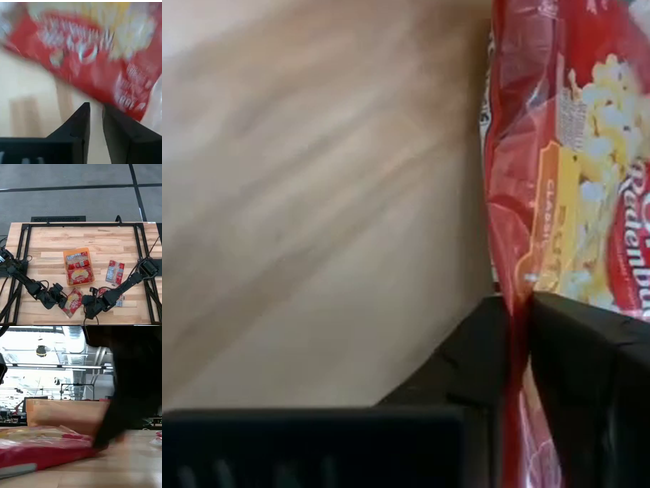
| the popcorn bag near 603,186 left-right relation to gripper | Right. |
| remaining end effector advance to the popcorn bag near 603,186 | 35 millimeters. |
